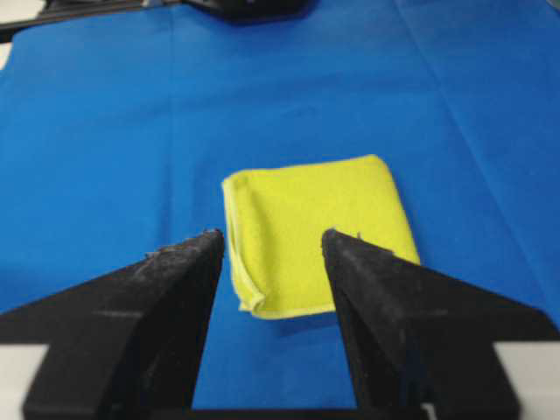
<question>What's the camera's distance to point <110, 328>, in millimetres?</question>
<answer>82</answer>
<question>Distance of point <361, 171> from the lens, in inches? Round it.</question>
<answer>19</answer>
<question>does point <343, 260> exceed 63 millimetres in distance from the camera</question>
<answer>yes</answer>
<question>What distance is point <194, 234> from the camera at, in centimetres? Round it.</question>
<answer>48</answer>
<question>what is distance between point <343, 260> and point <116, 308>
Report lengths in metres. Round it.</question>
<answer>0.06</answer>
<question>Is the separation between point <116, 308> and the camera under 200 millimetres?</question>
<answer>yes</answer>
